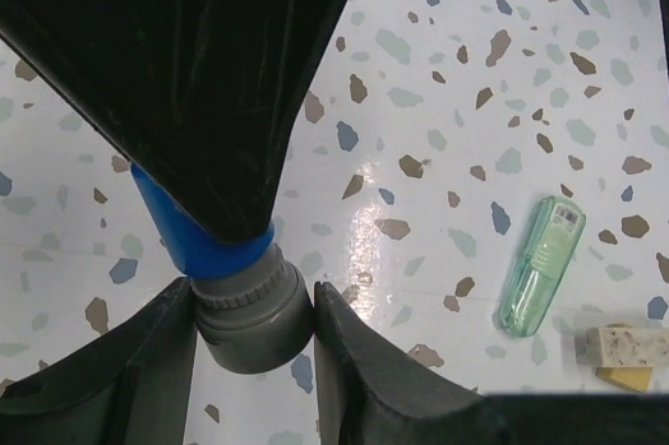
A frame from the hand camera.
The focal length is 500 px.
Relative to the camera, the mint marker sits at a depth of 27.6 centimeters.
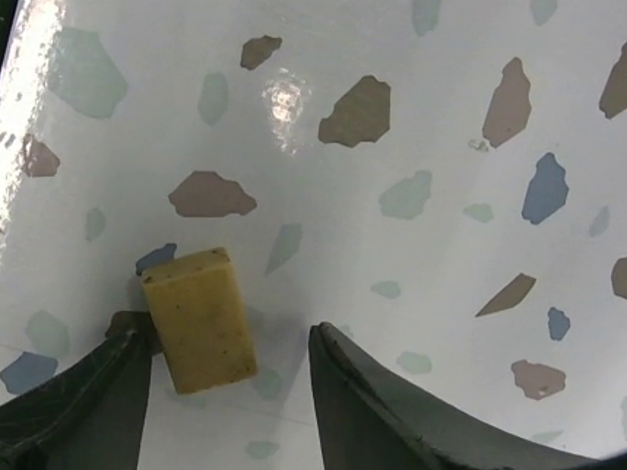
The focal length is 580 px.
Relative to the camera, the small beige eraser-like block sits at a depth of 13.7 centimeters.
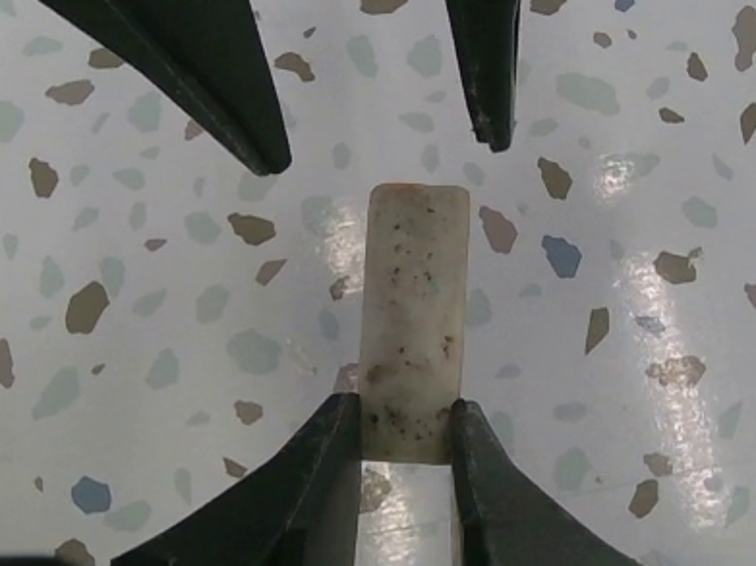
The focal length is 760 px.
Relative to the camera, the flat beige speckled slab sits at a depth of 14.9 centimeters.
